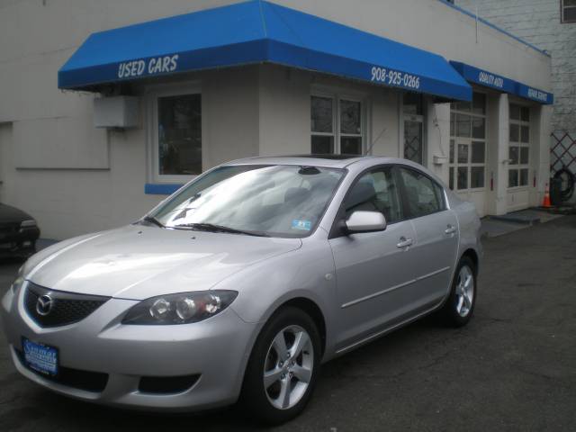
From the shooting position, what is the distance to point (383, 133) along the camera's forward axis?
465 inches

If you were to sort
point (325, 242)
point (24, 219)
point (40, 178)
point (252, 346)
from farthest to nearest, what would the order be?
point (40, 178) → point (24, 219) → point (325, 242) → point (252, 346)

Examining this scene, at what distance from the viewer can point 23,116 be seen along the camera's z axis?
12.1 m

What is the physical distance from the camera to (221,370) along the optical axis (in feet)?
11.2

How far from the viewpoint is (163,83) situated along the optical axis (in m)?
9.90

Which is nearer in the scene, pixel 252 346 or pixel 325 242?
pixel 252 346

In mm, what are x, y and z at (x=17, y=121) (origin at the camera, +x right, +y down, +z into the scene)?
(-5238, -1839, 12273)

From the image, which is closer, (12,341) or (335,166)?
(12,341)

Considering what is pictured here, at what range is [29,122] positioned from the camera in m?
12.1

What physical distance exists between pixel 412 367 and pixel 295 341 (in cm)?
144

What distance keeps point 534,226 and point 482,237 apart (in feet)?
9.70

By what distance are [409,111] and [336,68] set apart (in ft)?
14.4

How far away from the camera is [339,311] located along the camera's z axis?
4.25 meters

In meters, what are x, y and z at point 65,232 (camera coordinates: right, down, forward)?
(-4.05, 0.30, 11.52)

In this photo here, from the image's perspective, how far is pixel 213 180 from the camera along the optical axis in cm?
516

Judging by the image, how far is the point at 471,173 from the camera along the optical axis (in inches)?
629

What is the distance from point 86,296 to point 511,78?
1620cm

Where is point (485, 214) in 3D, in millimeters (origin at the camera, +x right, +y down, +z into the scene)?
(5183, -35, 16625)

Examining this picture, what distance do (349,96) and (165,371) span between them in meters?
8.42

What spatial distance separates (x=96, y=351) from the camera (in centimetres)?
334

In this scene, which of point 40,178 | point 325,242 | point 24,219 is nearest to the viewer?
point 325,242

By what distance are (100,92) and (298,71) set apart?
11.0ft

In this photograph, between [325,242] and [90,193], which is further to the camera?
[90,193]
